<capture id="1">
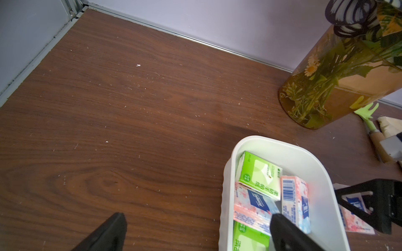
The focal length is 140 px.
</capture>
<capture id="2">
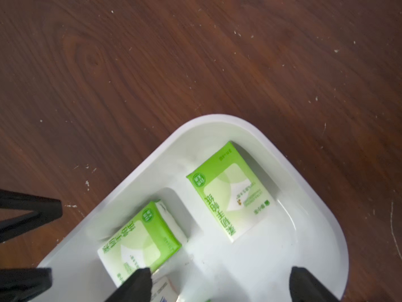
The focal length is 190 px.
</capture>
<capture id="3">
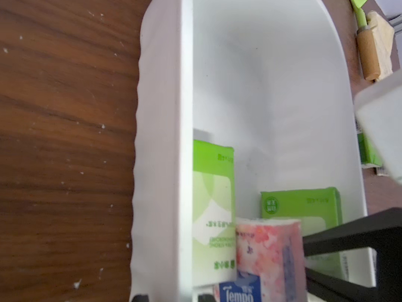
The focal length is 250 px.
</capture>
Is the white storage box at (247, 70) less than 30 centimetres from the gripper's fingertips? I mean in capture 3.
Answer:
yes
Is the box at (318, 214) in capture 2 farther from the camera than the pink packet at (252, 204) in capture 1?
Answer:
no
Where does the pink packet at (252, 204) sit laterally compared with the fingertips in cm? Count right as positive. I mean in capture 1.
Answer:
7.0
